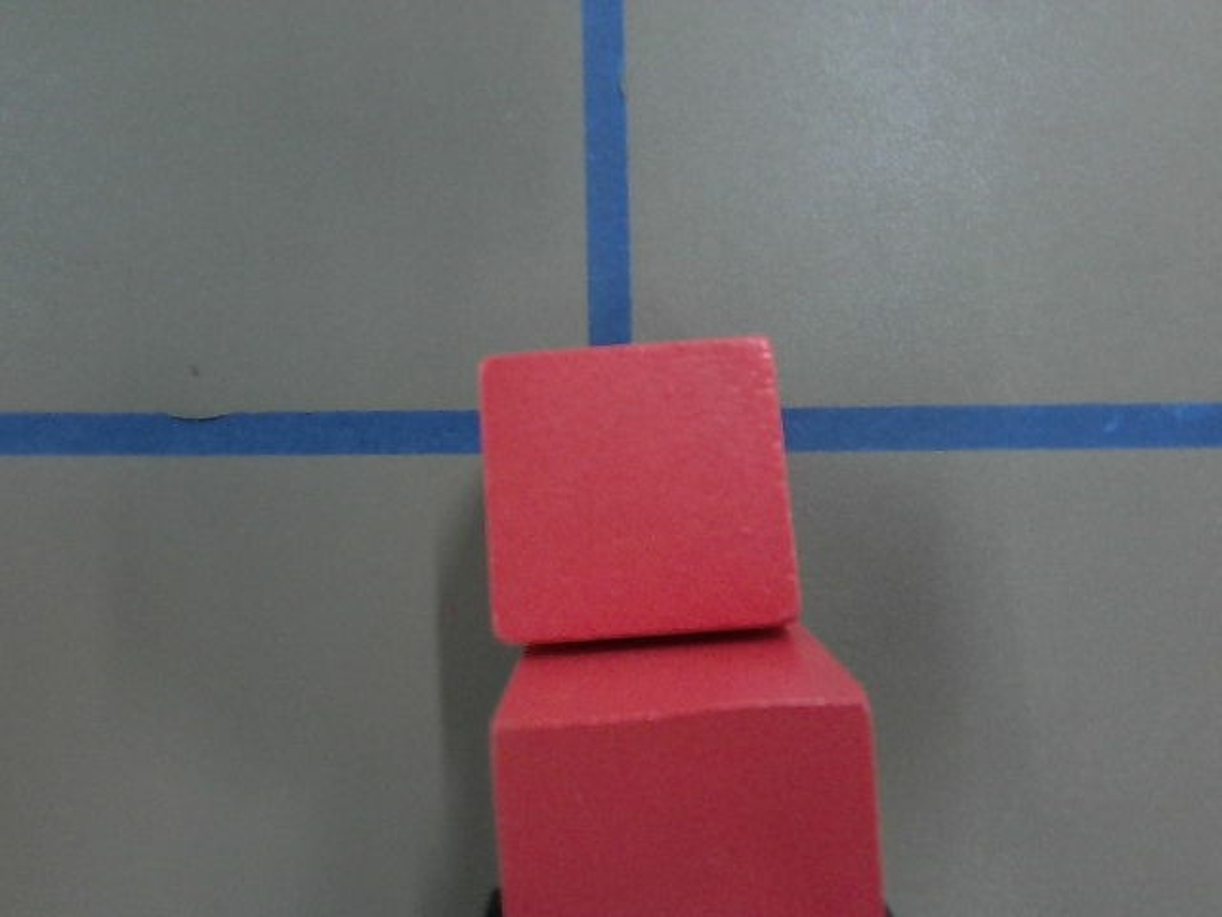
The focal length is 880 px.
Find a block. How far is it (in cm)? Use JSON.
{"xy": [638, 486], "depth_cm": 15.0}
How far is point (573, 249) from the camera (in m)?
0.206
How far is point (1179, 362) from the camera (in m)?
0.196
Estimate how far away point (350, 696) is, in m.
0.195
